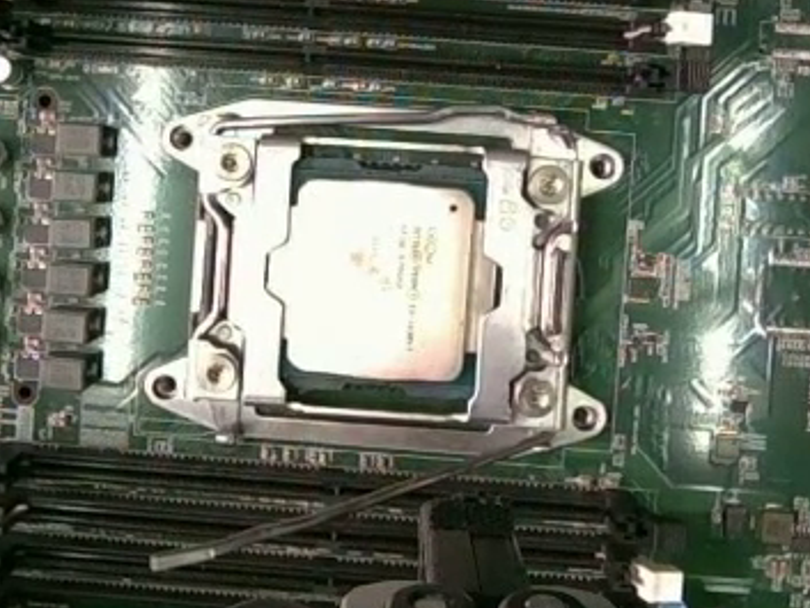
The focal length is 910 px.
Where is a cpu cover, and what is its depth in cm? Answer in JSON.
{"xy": [538, 287], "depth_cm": 19.5}
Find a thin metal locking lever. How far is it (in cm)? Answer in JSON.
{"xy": [299, 521], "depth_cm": 20.0}
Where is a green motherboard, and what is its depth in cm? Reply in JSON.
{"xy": [740, 207], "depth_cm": 20.1}
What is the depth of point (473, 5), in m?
0.201
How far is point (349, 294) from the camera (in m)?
0.195
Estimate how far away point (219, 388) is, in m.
0.197
